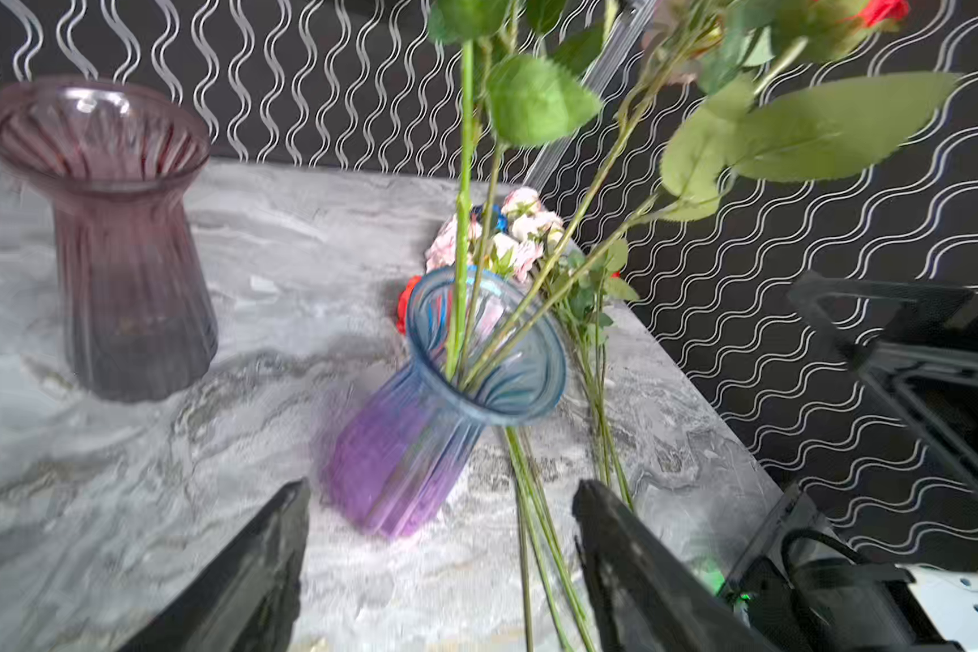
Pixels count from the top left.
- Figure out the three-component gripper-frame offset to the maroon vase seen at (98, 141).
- 21.0 cm left, 6.2 cm up and 18.0 cm forward, gripper frame.
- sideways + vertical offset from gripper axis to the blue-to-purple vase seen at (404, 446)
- To line the gripper up with the blue-to-purple vase seen at (404, 446) in its own frame, it should move 2.8 cm left and 10.6 cm down.
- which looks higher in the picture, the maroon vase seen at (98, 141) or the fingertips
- In the picture, the maroon vase seen at (98, 141) appears higher than the fingertips.
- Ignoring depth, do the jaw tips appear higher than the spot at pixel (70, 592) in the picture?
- Yes.
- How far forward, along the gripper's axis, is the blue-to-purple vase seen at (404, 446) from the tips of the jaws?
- It's 11.7 cm.
